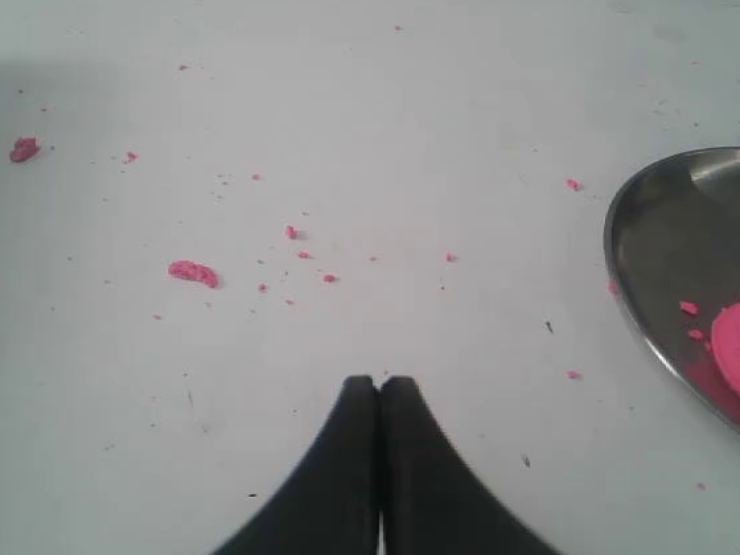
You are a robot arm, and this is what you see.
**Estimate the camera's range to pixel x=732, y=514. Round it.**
Approximately 24 cm

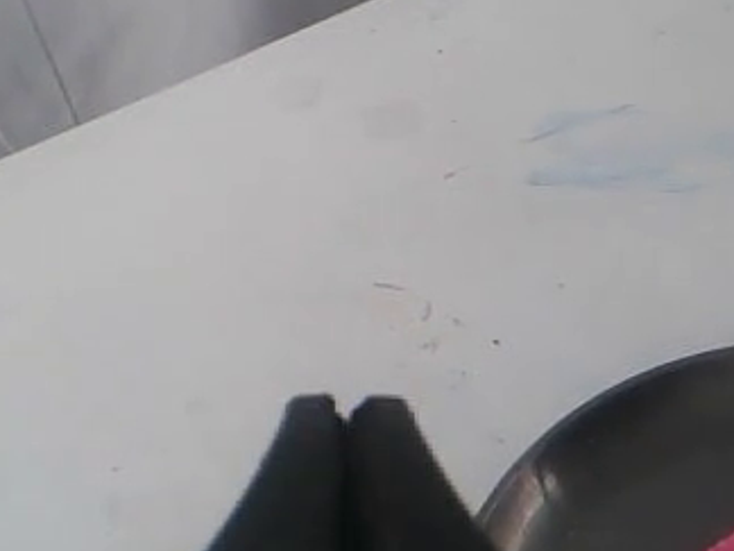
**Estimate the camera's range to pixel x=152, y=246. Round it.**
Approximately 56 cm

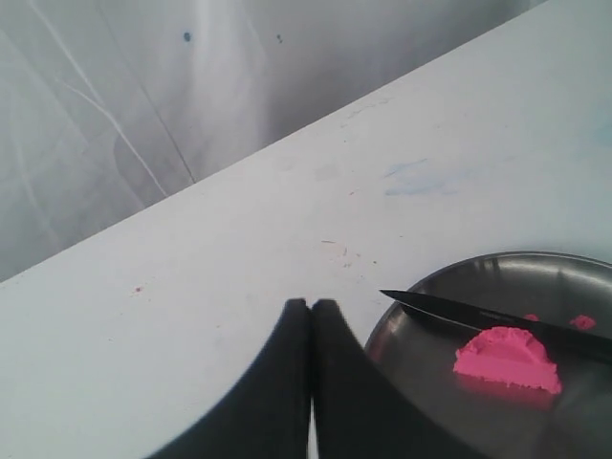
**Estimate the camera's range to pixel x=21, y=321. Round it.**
Approximately 54 cm

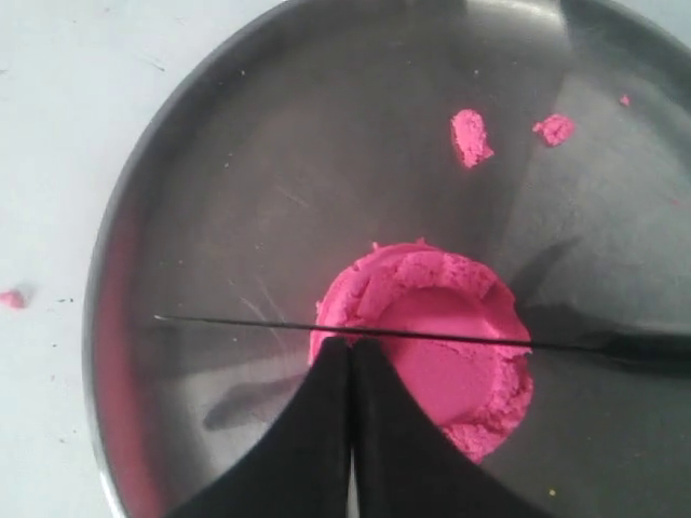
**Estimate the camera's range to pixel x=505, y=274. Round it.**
Approximately 20 cm

